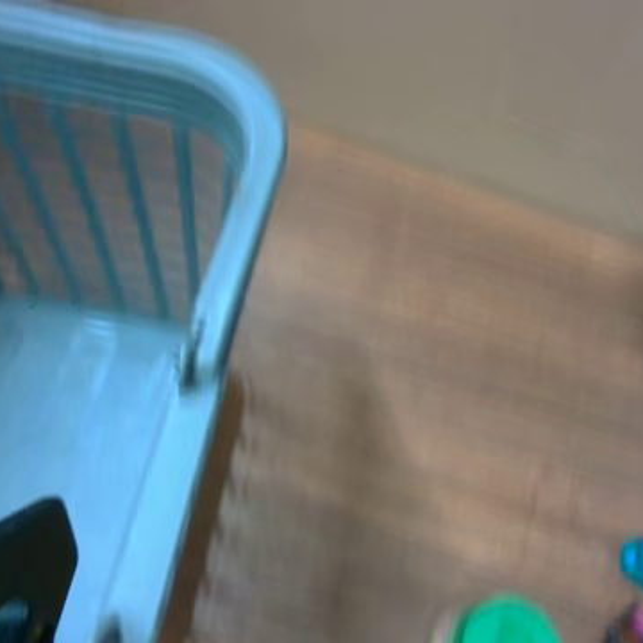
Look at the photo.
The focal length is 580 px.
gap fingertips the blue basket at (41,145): 13.3 inches
